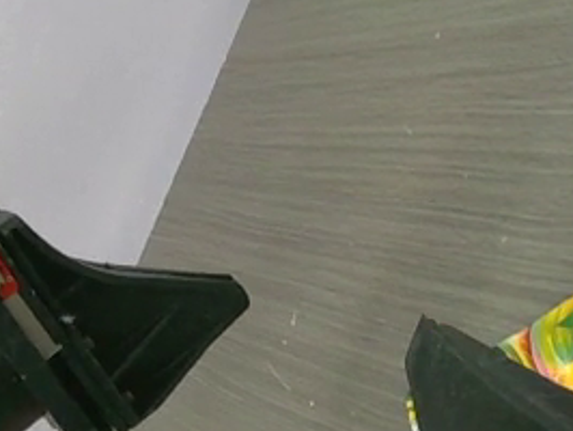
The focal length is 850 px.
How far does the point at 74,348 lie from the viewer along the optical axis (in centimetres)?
31.1

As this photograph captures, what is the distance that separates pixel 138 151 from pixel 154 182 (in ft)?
0.110

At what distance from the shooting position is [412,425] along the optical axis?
18.34 inches

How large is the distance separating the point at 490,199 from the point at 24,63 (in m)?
0.454

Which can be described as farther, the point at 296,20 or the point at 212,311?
the point at 296,20

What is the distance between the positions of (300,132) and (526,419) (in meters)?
0.565

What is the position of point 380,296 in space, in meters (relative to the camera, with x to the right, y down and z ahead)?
(0.056, 0.049, 0.528)

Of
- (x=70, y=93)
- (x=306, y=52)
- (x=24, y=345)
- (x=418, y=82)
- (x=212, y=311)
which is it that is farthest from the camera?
(x=70, y=93)

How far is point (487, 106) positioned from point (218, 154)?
0.282 m

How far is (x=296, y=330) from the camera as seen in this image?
1.876 ft

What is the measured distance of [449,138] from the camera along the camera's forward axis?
0.540m

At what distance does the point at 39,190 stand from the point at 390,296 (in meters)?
0.393

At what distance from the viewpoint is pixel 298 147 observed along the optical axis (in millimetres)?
657

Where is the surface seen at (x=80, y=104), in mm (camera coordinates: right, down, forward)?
(-195, -105, 787)

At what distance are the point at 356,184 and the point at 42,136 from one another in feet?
1.089

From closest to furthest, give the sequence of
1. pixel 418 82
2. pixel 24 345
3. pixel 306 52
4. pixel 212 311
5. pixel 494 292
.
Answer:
pixel 24 345 < pixel 212 311 < pixel 494 292 < pixel 418 82 < pixel 306 52

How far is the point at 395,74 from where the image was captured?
1.989 ft

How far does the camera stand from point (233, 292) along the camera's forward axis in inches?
14.58

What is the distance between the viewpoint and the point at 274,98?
2.334 feet

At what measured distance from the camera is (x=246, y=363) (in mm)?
597

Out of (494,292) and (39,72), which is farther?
(39,72)

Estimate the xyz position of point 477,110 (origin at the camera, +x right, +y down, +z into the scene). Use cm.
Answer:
(11.4, -6.3, 53.2)

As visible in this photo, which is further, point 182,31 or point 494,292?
point 182,31
